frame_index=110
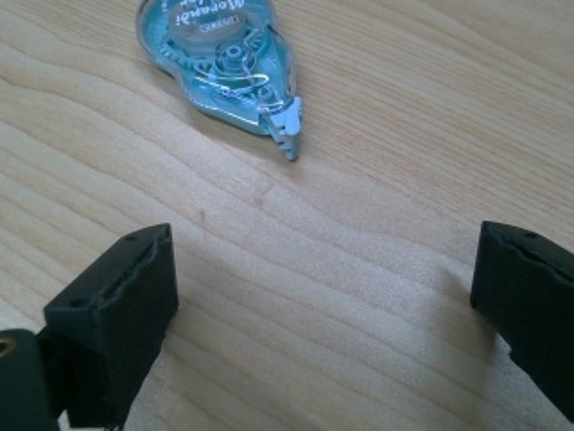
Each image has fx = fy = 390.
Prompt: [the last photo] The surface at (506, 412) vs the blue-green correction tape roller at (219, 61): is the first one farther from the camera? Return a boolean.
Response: false

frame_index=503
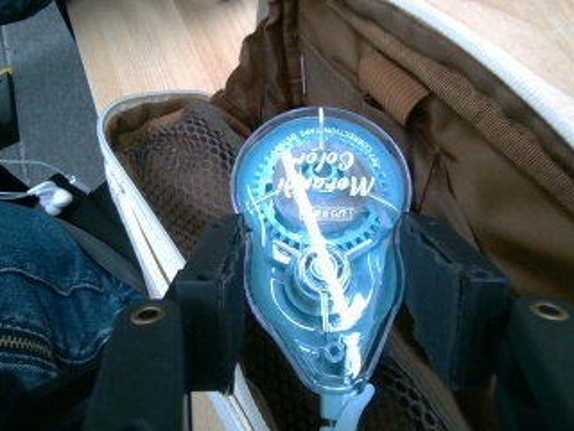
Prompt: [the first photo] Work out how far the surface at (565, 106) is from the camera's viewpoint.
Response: 0.137 m

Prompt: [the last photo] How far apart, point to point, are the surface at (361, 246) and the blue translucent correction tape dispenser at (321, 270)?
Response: 0.012 m

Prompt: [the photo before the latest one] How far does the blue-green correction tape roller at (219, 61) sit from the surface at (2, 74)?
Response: 0.084 m

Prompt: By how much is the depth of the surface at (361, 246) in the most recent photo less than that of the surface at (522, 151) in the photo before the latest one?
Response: 0.029 m

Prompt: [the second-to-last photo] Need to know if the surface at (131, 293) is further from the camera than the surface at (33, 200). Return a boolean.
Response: false

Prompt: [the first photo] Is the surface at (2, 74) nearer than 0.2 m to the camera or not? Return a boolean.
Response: true

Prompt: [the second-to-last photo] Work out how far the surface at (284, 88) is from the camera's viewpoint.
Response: 0.127 m

